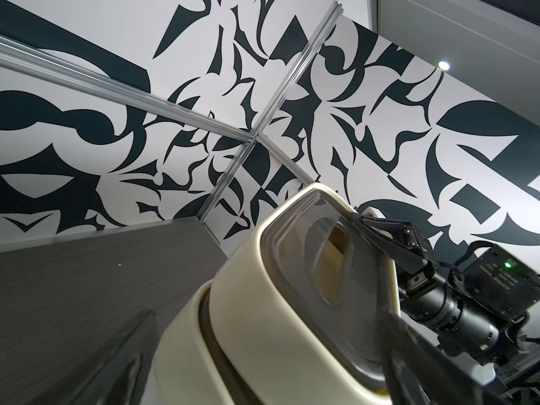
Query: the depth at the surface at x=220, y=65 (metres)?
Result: Approx. 0.608 m
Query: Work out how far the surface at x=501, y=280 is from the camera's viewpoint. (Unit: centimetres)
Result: Approx. 25.7 cm
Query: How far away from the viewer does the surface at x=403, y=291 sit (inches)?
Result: Approx. 10.2 in
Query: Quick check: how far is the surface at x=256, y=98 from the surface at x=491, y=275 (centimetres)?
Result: Approx. 76.3 cm
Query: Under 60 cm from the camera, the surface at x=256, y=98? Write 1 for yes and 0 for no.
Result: 0
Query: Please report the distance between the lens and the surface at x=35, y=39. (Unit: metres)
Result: Approx. 0.326 m
